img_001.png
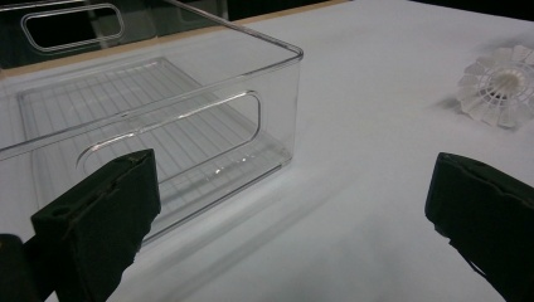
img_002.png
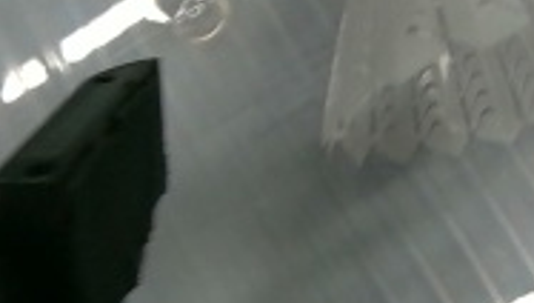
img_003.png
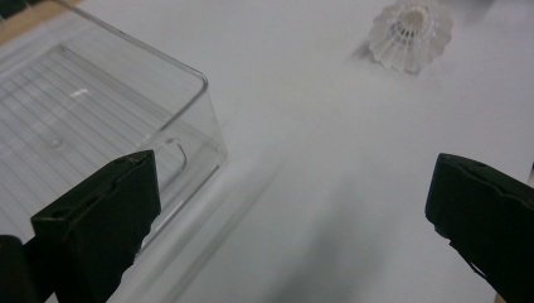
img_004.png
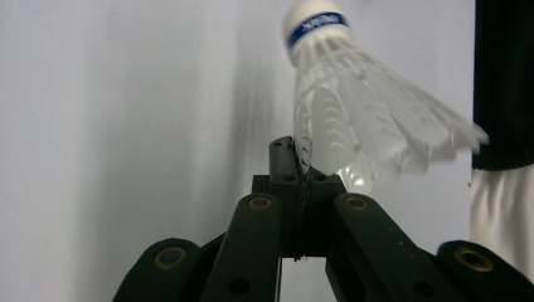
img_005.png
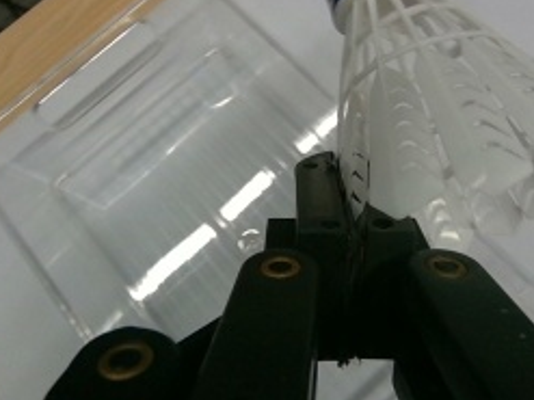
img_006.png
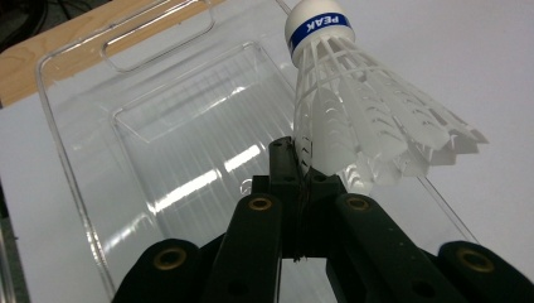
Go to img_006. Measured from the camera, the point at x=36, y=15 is 1.176 metres away.
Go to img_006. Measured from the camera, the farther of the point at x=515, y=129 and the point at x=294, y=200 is the point at x=515, y=129.
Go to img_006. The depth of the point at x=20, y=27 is 1.162 metres.
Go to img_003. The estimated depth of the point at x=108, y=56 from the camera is 0.287 metres.
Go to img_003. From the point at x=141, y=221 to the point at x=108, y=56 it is 0.274 metres.
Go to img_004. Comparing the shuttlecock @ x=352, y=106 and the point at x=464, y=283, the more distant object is the shuttlecock @ x=352, y=106.
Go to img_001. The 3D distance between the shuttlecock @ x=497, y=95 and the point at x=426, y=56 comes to 0.143 metres.
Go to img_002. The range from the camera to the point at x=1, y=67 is 0.162 metres.
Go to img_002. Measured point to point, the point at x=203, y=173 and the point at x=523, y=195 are 0.076 metres apart.
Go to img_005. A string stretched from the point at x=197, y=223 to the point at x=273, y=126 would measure 0.079 metres.
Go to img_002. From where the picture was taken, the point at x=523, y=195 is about 0.141 metres away.
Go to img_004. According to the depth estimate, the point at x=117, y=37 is 0.175 metres from the camera.
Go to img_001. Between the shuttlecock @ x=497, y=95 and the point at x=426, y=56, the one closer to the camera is the shuttlecock @ x=497, y=95.
